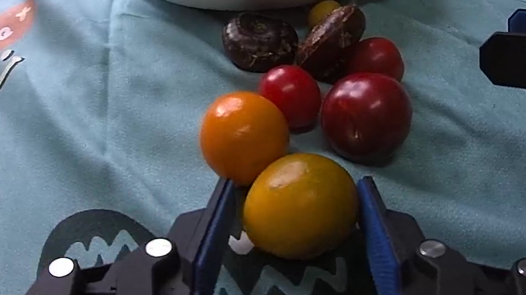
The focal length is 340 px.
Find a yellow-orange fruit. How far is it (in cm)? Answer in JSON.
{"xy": [301, 204], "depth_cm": 10.2}
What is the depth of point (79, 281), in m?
0.061
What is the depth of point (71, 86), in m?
0.180
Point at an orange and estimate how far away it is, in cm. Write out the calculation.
Position in the image: (243, 136)
Opposite edges: (207, 163), (276, 105)
Span in the image = sqrt((276 - 207)**2 + (163 - 105)**2) = 90 px
True span ~ 3.6 cm
Distance from the camera = focal length * true span / span in the image = 340 * 3.6 / 90 = 13.6 cm
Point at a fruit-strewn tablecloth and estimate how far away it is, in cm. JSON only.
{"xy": [20, 146], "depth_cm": 14.9}
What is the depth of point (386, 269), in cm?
7.6
